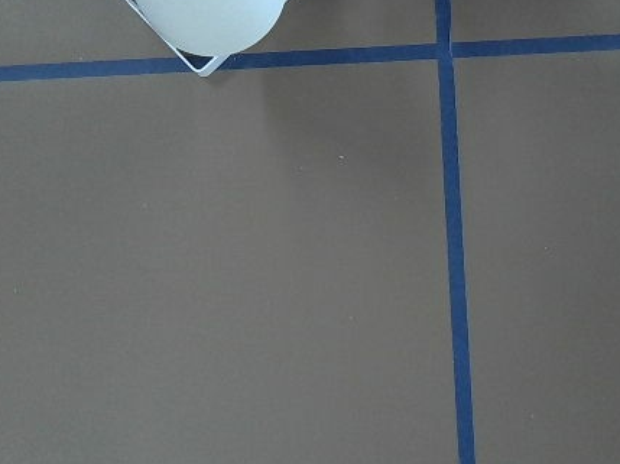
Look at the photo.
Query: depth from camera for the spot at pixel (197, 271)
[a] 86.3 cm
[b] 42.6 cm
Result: b
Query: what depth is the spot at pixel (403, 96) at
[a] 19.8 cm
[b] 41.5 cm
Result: b
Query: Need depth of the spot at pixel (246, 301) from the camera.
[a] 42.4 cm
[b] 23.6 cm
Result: a
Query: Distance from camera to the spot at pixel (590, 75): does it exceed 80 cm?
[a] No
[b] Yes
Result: a
